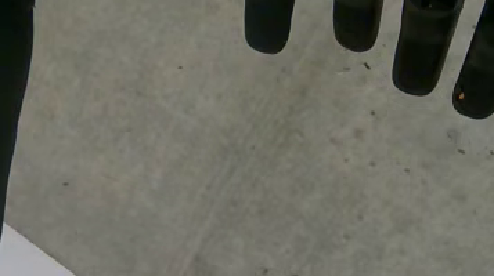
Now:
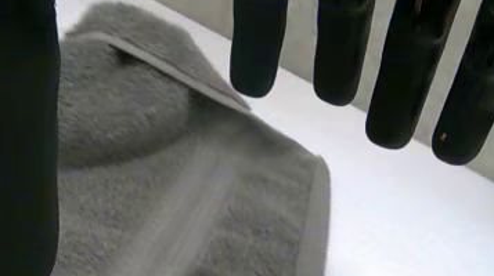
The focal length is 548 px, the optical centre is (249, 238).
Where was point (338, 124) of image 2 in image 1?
out of view
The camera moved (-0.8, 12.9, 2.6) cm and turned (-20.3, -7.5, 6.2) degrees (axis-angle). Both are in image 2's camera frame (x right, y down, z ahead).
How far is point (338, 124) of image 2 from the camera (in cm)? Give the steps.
Match in image 1: out of view, so can't triangulate
Depth by eye ≈ 62.0 cm
